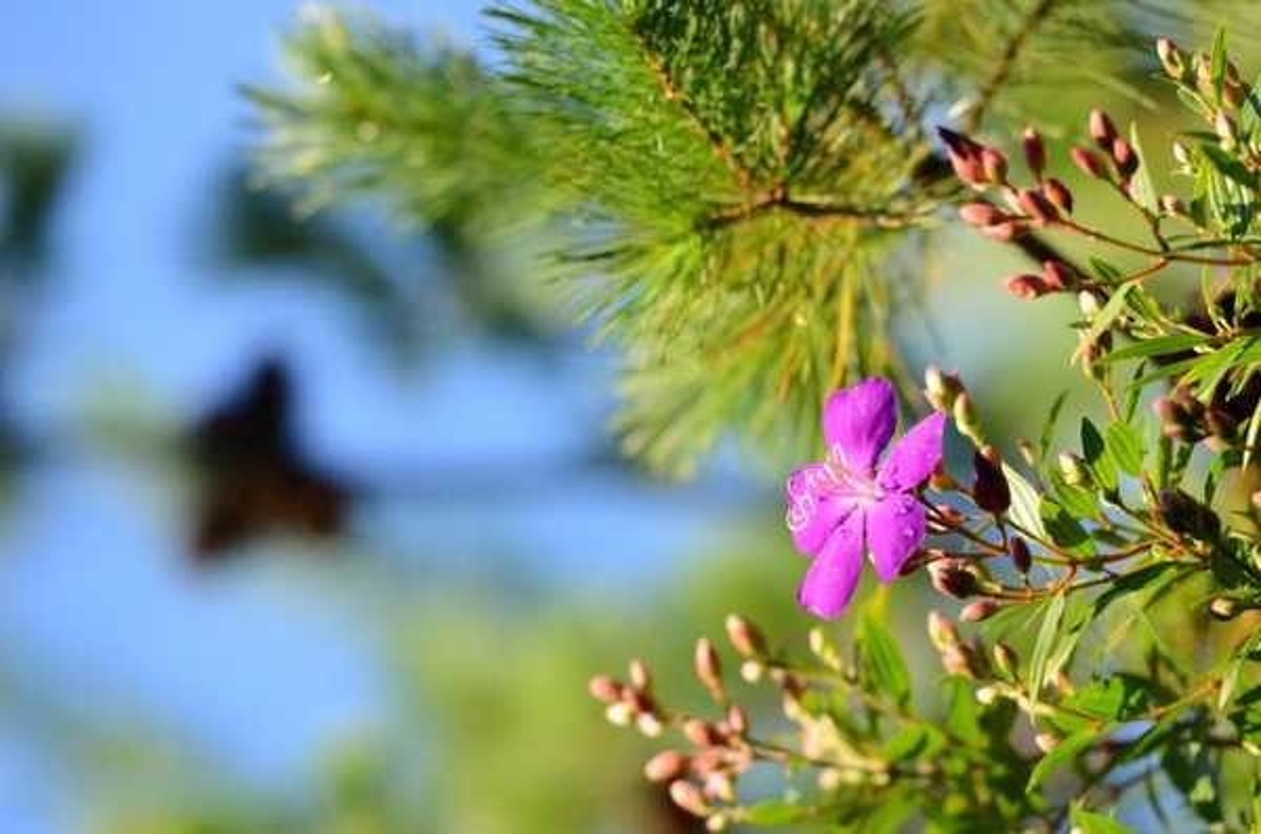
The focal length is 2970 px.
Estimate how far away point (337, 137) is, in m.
1.208
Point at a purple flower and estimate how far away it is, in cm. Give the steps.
Pixel: (860, 494)
Endpoints: (822, 616), (892, 387)
Size in the image = sqrt((892 - 822)**2 + (616 - 387)**2) = 239 px
True size ~ 6.8 cm
Distance = focal length * true size / size in the image = 2970 * 6.8 / 239 = 84.5 cm
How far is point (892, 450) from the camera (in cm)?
84.0
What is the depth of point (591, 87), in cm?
96.0
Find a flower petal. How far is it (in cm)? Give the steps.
Pixel: (833, 572)
Endpoints: (816, 614), (858, 513)
Size in the image = sqrt((858 - 816)**2 + (614 - 513)**2) = 109 px
True size ~ 3.1 cm
Distance = focal length * true size / size in the image = 2970 * 3.1 / 109 = 84.5 cm
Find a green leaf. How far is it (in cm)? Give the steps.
Pixel: (1045, 645)
Endpoints: (1032, 700), (1058, 595)
Size in the image = sqrt((1058 - 1032)**2 + (700 - 595)**2) = 108 px
True size ~ 3.0 cm
Distance = focal length * true size / size in the image = 2970 * 3.0 / 108 = 82.5 cm
